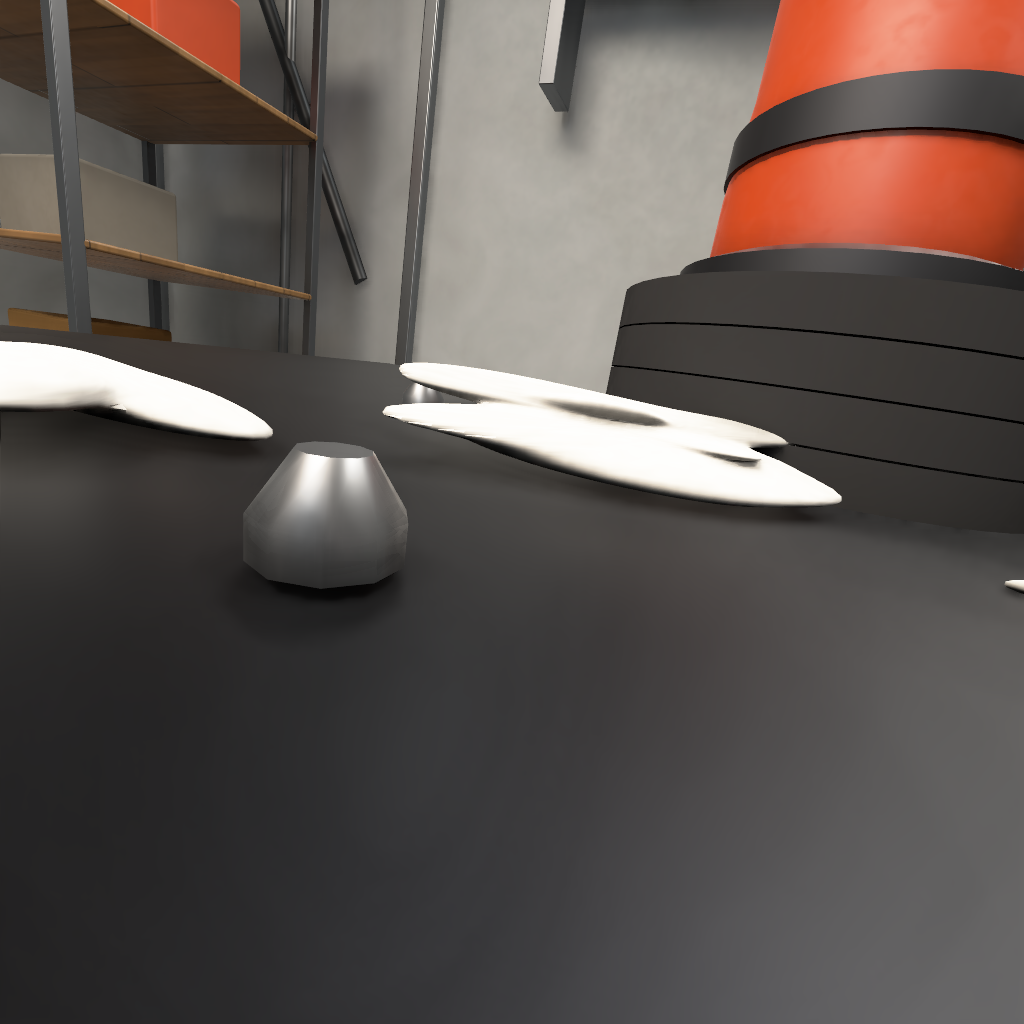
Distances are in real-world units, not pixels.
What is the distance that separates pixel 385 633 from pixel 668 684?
7.6 centimetres

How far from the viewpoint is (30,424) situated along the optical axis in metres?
0.286

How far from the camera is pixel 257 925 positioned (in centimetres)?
6.5

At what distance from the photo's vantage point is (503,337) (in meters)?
2.349

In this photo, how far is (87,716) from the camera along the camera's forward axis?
0.307ft

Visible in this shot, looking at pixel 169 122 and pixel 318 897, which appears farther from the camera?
pixel 169 122

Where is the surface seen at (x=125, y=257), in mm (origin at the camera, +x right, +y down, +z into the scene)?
(-1161, -765, 1526)

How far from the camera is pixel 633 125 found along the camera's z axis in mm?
1978

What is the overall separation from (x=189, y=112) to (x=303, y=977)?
274.7cm

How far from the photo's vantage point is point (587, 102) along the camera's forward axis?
202.2 cm

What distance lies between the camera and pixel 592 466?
0.321m

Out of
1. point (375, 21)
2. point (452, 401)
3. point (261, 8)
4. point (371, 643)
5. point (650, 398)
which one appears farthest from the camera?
point (261, 8)

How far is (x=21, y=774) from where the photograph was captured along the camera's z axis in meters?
0.081

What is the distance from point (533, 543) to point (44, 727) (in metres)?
0.163

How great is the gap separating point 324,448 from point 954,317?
45.9 cm

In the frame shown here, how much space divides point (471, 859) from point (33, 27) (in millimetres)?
2483

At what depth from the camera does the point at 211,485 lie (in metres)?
0.232

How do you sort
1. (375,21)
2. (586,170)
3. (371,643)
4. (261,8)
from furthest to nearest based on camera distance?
(261,8) → (375,21) → (586,170) → (371,643)

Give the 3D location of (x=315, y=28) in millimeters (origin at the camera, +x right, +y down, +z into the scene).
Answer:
(-752, -1849, 1943)

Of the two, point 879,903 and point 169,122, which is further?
point 169,122

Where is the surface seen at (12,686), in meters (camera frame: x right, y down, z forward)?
(-0.096, 0.034, 0.098)

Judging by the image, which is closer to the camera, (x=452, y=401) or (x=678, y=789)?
(x=678, y=789)

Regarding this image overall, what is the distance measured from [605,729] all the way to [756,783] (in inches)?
1.23
